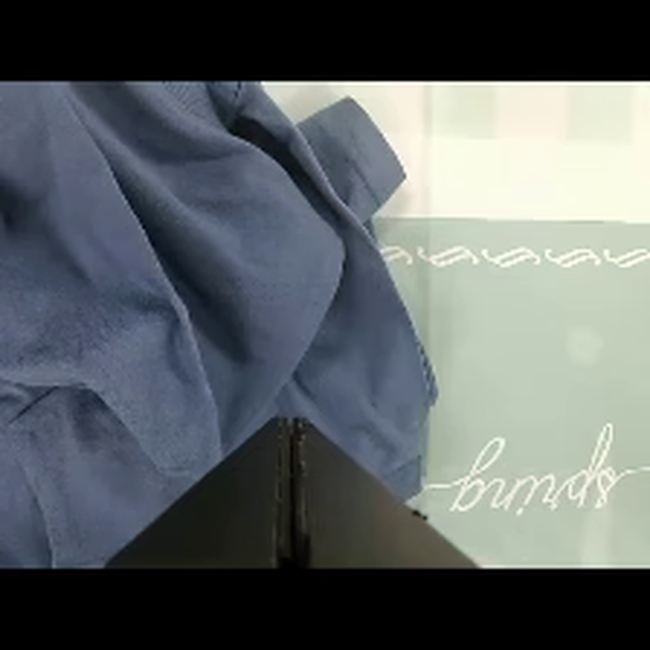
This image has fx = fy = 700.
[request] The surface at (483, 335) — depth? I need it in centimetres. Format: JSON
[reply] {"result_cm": 34.9}
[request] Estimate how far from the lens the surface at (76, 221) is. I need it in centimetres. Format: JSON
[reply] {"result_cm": 22.3}
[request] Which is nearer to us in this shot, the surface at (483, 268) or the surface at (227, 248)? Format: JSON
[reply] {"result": "surface at (227, 248)"}
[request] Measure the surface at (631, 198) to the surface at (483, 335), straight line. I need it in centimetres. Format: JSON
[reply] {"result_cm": 11.0}
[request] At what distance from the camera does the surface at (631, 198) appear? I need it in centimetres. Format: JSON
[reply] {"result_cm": 36.5}
